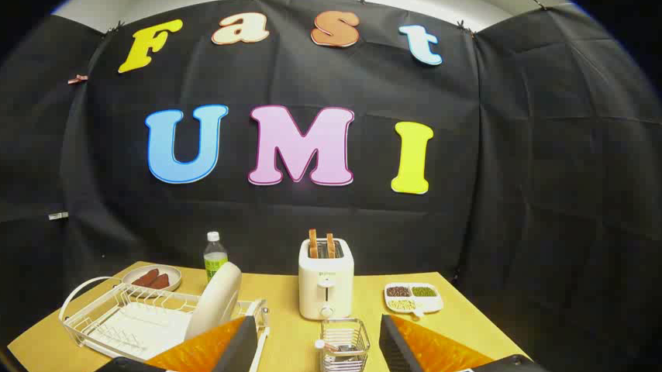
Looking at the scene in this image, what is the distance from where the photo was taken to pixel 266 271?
822mm

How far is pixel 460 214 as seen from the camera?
37.77 inches

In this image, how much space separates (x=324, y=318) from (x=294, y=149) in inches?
23.30

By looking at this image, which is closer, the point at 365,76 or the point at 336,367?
the point at 336,367

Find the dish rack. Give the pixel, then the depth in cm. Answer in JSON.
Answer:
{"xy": [131, 325], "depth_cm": 33.9}

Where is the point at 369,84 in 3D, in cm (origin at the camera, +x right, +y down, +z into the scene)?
(14.4, -44.1, 88.1)

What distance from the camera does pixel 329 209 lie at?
0.858m

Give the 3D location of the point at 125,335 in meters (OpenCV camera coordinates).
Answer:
(-0.432, 0.333, 0.297)

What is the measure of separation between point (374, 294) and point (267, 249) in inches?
15.83

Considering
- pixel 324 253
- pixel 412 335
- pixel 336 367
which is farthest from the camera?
pixel 324 253

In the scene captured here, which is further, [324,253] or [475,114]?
[475,114]

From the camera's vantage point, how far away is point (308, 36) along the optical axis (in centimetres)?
84.3

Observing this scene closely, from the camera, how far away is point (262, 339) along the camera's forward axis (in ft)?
1.304

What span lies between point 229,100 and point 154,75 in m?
0.387

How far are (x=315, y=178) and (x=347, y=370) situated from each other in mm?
661

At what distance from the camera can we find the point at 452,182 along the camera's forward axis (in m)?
0.947

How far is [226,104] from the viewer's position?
789mm

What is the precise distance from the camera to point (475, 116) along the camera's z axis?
961 mm
